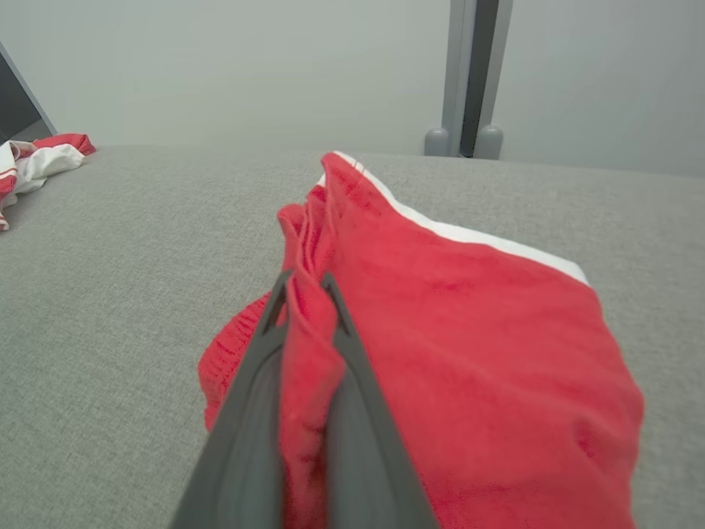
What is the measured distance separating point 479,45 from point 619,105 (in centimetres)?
22.1

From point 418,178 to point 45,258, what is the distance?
32.7 centimetres

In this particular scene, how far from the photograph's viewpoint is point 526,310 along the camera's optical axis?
166 millimetres

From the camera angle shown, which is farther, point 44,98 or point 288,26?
point 44,98

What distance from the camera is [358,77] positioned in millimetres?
608

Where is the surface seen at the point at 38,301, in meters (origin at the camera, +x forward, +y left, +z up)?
(0.236, 0.233, -0.028)

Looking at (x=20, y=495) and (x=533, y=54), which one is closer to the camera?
(x=20, y=495)

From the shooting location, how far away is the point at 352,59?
1.928ft

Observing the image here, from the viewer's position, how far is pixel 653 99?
534 millimetres

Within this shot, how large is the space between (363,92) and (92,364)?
22.99 inches

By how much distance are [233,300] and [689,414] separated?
230 millimetres

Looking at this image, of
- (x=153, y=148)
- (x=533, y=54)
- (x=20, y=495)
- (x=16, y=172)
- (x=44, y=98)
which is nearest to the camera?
(x=20, y=495)

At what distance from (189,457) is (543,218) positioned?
0.855ft

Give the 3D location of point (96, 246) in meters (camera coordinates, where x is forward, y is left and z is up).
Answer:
(0.277, 0.216, 0.015)

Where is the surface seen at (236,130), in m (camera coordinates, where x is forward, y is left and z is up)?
(0.739, 0.249, 0.288)

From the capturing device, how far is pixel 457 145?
66.0 cm

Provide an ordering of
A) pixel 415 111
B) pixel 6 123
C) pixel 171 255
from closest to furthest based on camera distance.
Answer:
pixel 171 255 → pixel 415 111 → pixel 6 123

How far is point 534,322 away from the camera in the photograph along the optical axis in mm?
162

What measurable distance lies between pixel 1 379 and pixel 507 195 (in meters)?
0.37

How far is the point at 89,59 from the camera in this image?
2.268 feet

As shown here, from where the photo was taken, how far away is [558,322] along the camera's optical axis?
163 mm

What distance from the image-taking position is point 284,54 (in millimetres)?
606

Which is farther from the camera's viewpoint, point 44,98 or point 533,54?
point 44,98
